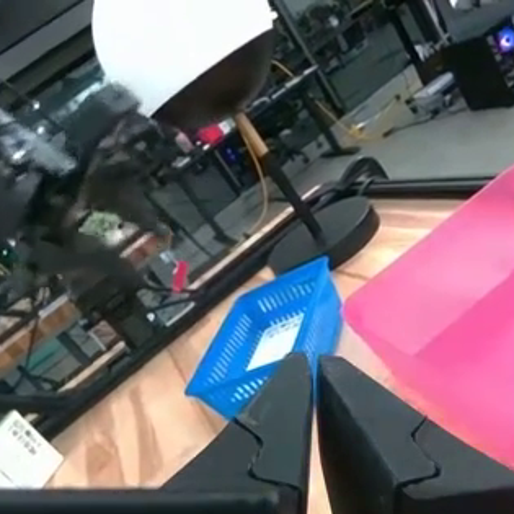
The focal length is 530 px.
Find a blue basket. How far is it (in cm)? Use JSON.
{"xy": [268, 307], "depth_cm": 54.3}
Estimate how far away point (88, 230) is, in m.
0.434
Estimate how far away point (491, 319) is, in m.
0.380
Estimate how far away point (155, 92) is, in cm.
55.9
